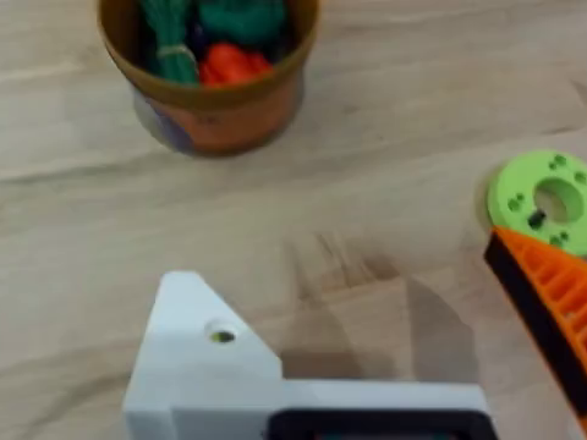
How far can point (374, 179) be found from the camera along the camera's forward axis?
1.160ft

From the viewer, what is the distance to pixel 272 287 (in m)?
0.31

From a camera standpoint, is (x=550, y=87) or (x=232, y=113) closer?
(x=232, y=113)

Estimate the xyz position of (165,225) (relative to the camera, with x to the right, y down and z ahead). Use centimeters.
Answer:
(-9.4, 0.4, 32.5)

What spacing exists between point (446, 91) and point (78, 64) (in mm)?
317

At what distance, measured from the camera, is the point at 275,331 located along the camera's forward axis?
0.30 metres

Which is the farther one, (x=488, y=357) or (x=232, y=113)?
(x=488, y=357)

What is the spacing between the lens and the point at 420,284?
0.32 metres

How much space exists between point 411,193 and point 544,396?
165 millimetres

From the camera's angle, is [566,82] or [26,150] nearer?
[26,150]

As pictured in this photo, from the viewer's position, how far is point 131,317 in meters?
0.30

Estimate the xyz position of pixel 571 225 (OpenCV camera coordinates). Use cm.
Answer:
(20.1, 0.4, 32.9)

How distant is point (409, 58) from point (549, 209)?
0.573 feet

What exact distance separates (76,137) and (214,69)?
0.423ft

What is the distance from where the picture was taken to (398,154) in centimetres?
36.4

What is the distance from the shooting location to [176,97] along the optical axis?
0.853 feet

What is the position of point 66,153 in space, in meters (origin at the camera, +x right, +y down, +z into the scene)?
(-0.177, -0.052, 0.342)

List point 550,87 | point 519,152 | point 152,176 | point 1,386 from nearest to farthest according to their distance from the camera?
1. point 1,386
2. point 152,176
3. point 519,152
4. point 550,87

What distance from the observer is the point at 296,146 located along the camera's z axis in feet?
1.18

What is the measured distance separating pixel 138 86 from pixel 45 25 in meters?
0.20

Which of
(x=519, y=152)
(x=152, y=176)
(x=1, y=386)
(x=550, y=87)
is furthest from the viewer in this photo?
(x=550, y=87)

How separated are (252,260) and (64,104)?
0.20 metres

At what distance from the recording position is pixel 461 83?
0.40 metres
